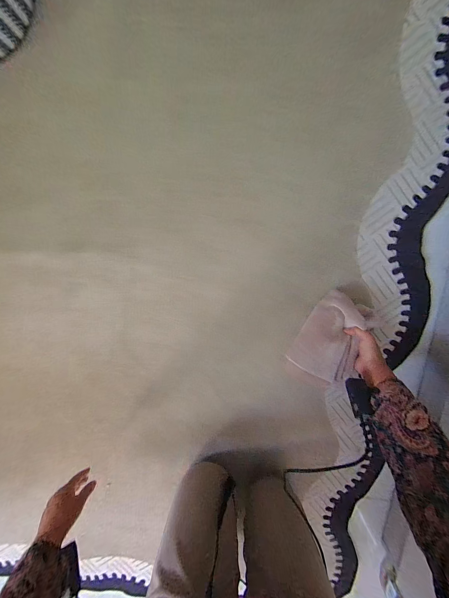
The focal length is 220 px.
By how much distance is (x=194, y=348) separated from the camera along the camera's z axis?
0.56 m

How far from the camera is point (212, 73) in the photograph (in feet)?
1.52

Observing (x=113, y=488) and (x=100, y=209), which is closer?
(x=100, y=209)

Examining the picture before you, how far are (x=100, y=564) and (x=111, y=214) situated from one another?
41.40 inches

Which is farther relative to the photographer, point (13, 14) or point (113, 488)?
point (113, 488)

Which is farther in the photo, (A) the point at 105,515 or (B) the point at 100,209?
(A) the point at 105,515

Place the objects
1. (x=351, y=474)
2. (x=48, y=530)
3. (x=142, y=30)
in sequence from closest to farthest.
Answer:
(x=48, y=530) < (x=142, y=30) < (x=351, y=474)

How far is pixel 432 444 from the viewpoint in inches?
11.74

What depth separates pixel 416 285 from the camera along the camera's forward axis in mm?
510

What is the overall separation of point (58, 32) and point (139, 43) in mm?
162

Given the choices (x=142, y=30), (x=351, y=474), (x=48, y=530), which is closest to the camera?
(x=48, y=530)

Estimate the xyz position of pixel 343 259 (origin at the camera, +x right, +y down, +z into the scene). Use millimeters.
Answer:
(274, -90, 505)

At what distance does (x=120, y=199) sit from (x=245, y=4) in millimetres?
453

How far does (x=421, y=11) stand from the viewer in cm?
42.5

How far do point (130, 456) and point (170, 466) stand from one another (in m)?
0.11

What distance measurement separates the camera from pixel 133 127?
18.80 inches

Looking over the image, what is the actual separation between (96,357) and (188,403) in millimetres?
270

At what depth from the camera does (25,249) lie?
519mm

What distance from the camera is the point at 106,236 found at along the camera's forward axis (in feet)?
1.72

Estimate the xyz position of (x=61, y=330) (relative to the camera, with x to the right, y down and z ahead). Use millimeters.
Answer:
(-419, 81, 565)

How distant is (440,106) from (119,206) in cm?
71.1

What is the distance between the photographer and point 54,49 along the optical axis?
1.484ft

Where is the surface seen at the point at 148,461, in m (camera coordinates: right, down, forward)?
(-0.210, 0.451, 0.608)
